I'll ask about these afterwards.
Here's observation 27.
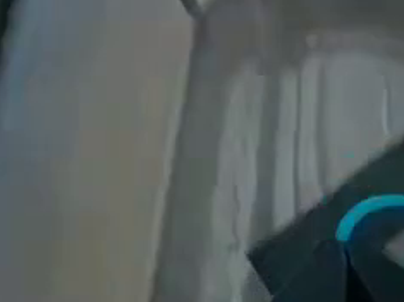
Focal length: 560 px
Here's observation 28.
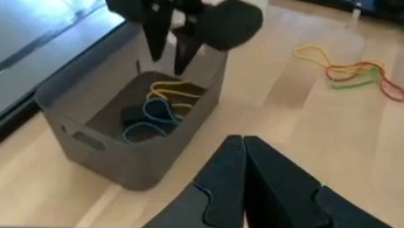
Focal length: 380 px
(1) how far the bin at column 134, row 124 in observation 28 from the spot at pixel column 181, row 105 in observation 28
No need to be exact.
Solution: Roughly 7 centimeters
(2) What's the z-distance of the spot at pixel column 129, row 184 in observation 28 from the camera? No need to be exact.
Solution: Roughly 38 centimeters
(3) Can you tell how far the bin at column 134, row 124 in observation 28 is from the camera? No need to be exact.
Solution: Roughly 44 centimeters
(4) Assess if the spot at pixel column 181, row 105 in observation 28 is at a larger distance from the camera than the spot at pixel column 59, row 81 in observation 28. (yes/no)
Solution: Yes
